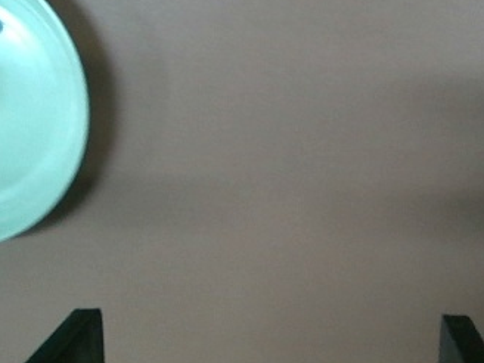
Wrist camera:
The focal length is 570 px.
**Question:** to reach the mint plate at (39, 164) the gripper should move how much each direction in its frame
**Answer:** Left by 173 millimeters, up by 16 millimeters, forward by 225 millimeters

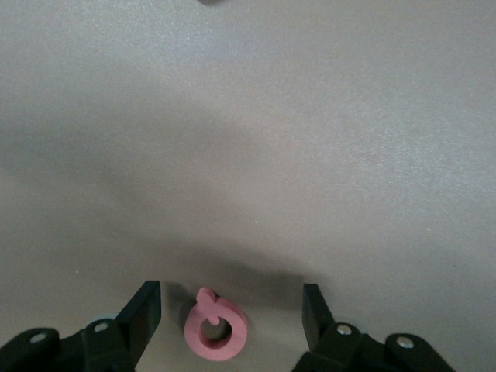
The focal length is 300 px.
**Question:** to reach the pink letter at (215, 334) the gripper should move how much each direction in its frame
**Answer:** Left by 8 millimeters, down by 14 millimeters, back by 7 millimeters

